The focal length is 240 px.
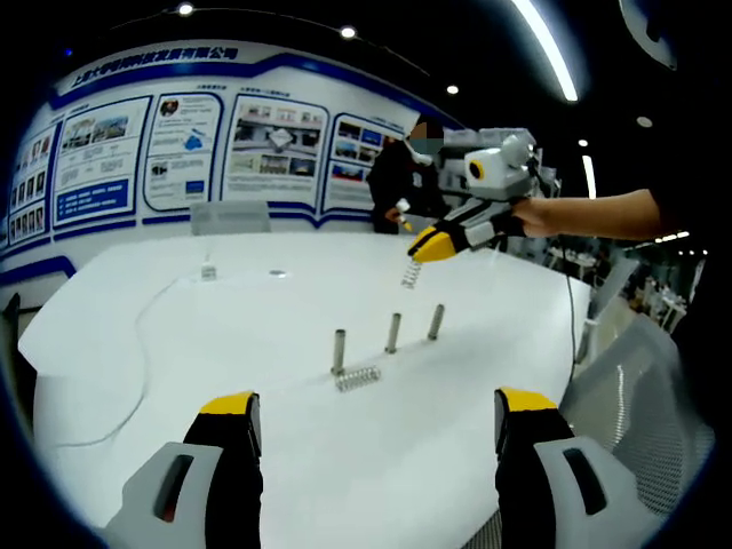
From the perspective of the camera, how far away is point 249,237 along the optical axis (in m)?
0.924

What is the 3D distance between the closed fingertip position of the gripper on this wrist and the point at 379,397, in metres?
0.145

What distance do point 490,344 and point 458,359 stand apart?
0.089 m

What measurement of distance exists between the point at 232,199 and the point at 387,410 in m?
2.184

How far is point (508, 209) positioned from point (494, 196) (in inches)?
1.12

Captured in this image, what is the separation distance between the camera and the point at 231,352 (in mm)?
262

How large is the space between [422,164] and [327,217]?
1278mm

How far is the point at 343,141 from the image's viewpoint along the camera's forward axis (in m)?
2.205

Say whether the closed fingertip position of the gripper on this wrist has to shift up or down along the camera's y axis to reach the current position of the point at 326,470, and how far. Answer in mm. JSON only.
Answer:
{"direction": "down", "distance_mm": 95}

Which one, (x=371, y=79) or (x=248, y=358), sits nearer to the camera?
(x=248, y=358)

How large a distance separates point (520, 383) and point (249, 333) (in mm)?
395

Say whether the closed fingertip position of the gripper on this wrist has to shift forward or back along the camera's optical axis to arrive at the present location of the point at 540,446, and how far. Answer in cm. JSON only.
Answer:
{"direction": "back", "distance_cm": 6.5}

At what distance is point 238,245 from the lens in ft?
2.541

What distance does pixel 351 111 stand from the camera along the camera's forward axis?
211.3 centimetres

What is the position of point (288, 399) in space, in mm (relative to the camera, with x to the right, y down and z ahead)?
(-86, 123, 216)

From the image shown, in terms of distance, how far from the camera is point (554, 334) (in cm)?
42.7

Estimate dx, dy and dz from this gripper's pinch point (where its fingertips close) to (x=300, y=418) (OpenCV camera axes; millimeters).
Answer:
(-73, 74, 82)

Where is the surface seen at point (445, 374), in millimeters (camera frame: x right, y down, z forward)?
(95, 124, 291)

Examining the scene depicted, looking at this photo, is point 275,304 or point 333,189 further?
point 333,189

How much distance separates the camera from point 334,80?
1.857 meters

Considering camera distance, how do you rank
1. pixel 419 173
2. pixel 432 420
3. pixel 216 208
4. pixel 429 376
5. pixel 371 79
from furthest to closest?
pixel 371 79 → pixel 419 173 → pixel 216 208 → pixel 429 376 → pixel 432 420

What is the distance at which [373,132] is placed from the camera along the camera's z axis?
7.716 feet

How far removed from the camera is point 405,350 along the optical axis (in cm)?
33.7

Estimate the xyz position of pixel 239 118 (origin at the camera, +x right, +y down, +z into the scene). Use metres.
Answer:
(-1.167, -1.415, 1.527)

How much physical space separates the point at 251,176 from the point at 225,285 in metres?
1.834

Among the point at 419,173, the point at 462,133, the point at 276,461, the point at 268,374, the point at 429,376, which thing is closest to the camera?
the point at 276,461

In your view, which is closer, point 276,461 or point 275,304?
point 276,461
